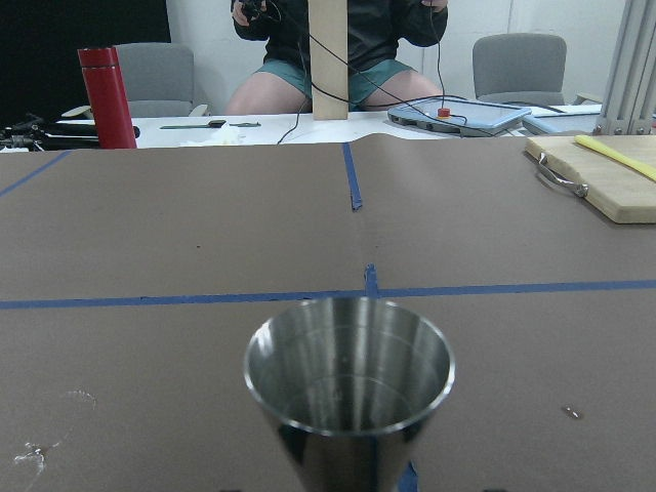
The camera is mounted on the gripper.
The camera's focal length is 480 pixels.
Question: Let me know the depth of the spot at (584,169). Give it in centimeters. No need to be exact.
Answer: The depth is 51 cm.

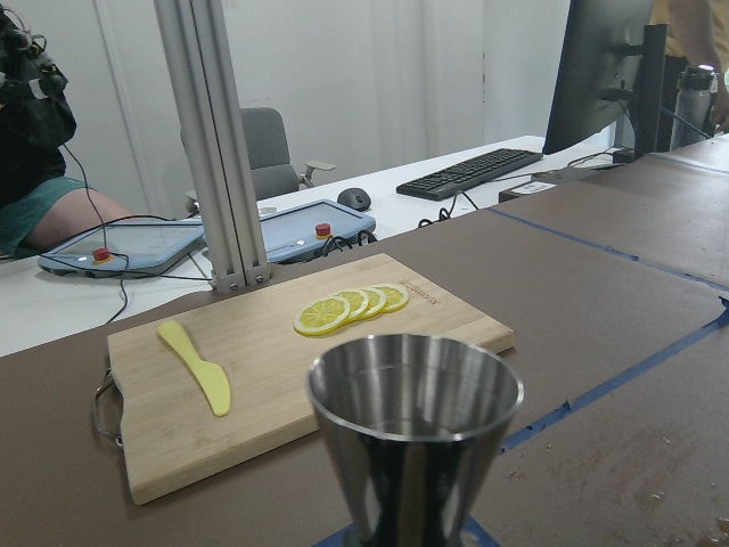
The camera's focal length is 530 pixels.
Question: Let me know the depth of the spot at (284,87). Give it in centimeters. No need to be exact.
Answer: The depth is 257 cm.

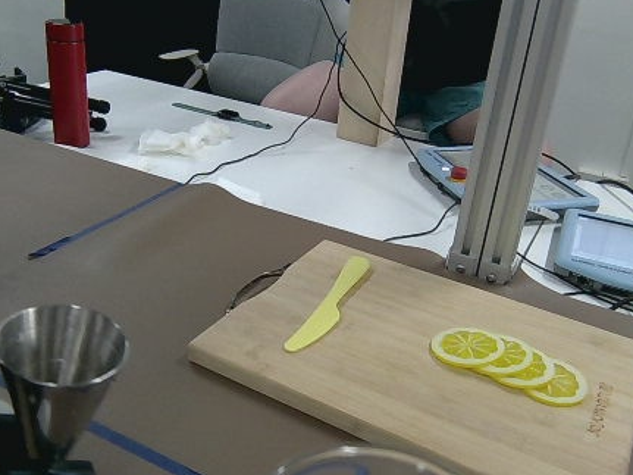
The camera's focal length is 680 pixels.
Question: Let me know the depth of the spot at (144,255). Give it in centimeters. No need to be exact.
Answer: The depth is 71 cm.

